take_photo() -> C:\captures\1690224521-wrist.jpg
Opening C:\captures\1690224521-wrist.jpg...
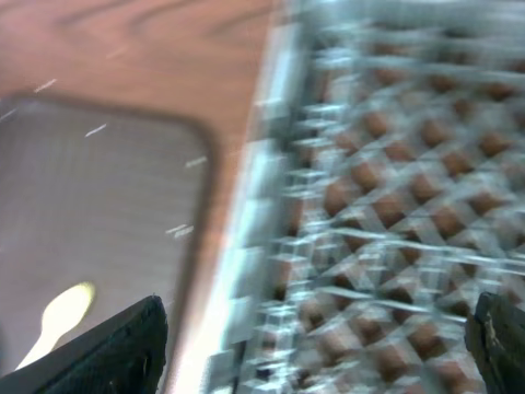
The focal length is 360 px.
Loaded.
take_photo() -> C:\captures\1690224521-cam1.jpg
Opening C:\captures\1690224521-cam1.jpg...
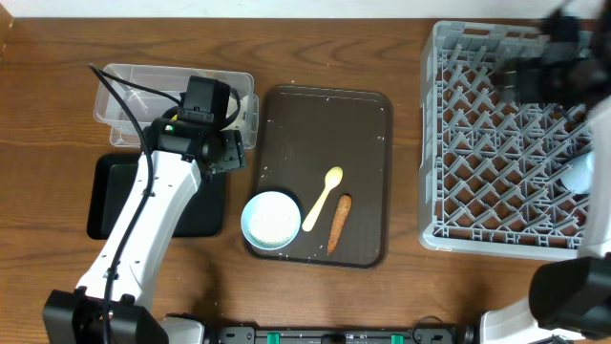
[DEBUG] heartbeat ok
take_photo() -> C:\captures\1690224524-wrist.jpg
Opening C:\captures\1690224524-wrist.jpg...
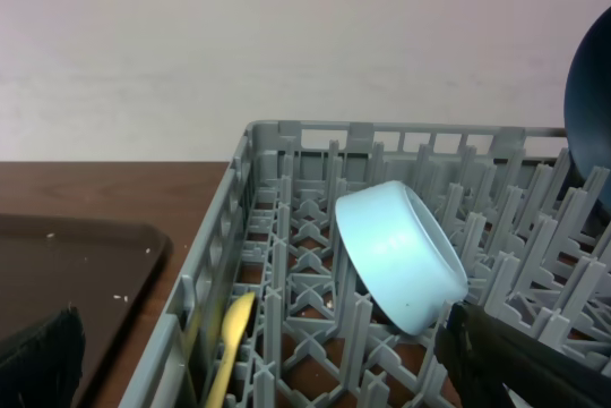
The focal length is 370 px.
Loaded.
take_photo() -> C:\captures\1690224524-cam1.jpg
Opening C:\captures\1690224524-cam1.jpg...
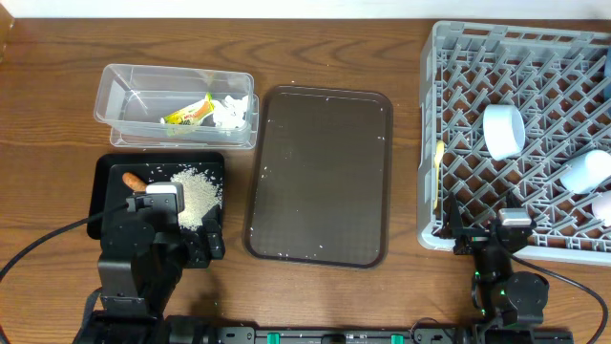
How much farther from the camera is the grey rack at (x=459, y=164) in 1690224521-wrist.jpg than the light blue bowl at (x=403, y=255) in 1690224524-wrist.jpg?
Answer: 93 millimetres
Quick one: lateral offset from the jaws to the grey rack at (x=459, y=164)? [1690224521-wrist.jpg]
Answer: right by 135 millimetres
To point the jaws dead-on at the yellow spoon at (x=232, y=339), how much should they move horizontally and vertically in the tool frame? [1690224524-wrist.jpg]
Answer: left by 19 millimetres, then down by 133 millimetres
